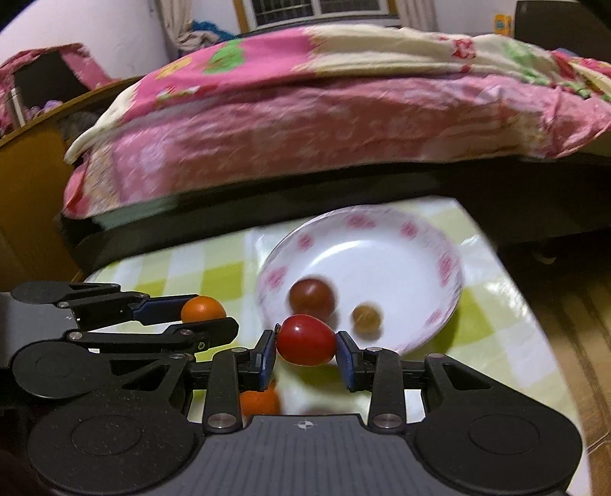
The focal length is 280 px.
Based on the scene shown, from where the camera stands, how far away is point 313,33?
0.305m

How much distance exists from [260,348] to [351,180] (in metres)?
0.267

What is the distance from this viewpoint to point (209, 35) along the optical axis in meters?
1.694

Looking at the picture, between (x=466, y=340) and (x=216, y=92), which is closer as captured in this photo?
(x=466, y=340)

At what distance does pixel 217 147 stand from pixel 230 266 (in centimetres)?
14.9

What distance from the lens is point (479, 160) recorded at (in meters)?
0.312

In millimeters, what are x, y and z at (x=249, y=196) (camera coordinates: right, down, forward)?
(-74, -91, 342)

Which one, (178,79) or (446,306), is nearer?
(446,306)

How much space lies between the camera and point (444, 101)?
27.1 centimetres

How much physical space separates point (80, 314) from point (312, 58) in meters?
0.394

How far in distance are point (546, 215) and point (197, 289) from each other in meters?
0.557

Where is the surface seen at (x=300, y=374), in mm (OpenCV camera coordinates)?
(-6, 86, 220)

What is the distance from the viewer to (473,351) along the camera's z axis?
0.634ft

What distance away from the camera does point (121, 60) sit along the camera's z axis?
128.3 centimetres

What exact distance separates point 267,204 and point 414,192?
189 mm

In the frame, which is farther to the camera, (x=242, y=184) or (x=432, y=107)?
(x=242, y=184)

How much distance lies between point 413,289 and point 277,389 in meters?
0.148

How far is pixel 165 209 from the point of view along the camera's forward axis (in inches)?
14.59

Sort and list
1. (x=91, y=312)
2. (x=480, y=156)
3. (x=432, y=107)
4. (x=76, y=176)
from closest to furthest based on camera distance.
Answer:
(x=91, y=312), (x=432, y=107), (x=480, y=156), (x=76, y=176)

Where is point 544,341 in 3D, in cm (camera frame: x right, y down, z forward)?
(20.0, 6.1, 17.2)

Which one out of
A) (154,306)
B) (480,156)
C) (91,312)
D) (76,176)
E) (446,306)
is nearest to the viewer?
(91,312)

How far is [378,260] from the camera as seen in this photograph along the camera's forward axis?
0.919 feet

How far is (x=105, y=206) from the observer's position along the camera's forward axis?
350mm
